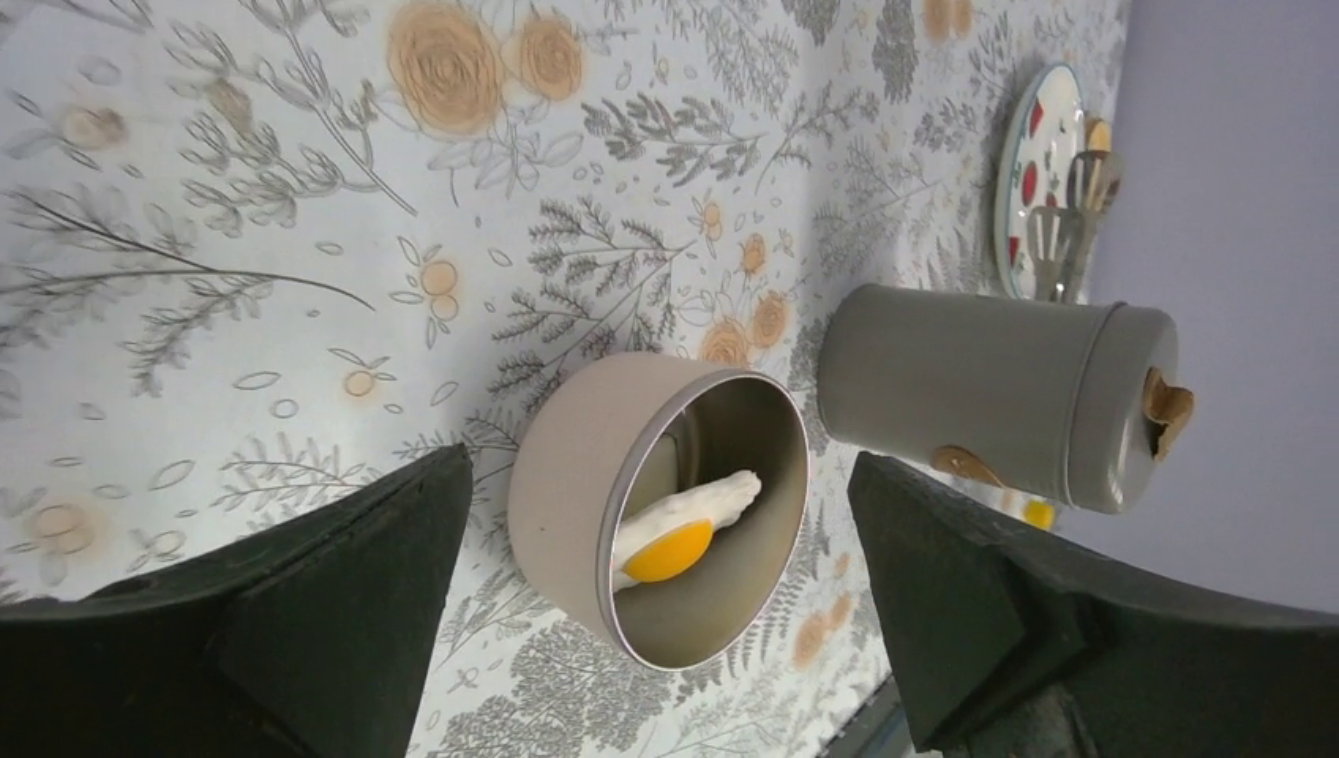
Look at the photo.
Input: If the fried egg at pixel (662, 537) is towed to the left on screen, is it being pulled toward the lid at pixel (1131, 406)?
Output: No
Input: Which direction, right or left, would the lid at pixel (1131, 406) need to go to end up on the other side of the fried egg at pixel (662, 537) as seen by the camera?
Output: Left
